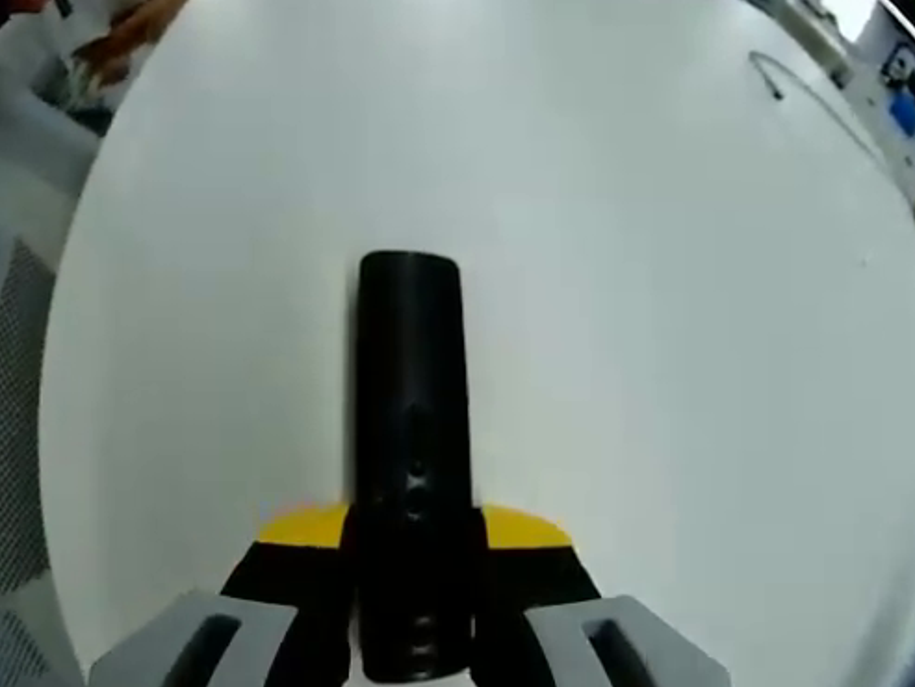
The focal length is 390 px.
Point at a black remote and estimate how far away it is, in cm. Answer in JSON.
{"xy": [411, 435], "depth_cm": 10.9}
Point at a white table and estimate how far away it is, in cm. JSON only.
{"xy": [650, 212], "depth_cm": 16.6}
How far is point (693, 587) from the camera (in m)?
0.106
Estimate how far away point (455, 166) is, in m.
0.173
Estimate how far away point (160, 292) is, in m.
0.152
